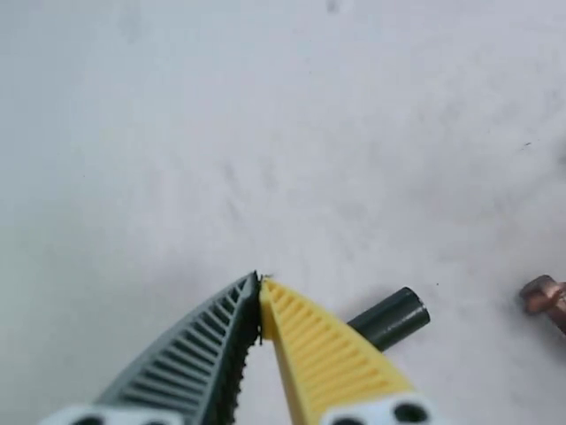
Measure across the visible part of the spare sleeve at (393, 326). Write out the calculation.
Actual size ≈ 1.7 cm
Edges: (379, 303), (402, 339)
Size in the image = √((402 − 379)² + (339 − 303)²) = 43 px
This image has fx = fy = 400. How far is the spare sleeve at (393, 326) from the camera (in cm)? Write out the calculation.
Distance from the camera = focal length × actual size ÷ size in the image = 400 × 1.7 ÷ 43 = 15.8 cm
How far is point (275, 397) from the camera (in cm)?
17.0
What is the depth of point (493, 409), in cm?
15.7
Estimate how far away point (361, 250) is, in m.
0.186
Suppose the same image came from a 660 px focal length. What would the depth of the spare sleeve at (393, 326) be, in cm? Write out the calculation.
Distance from the camera = focal length × actual size ÷ size in the image = 660 × 1.7 ÷ 43 = 26.1 cm
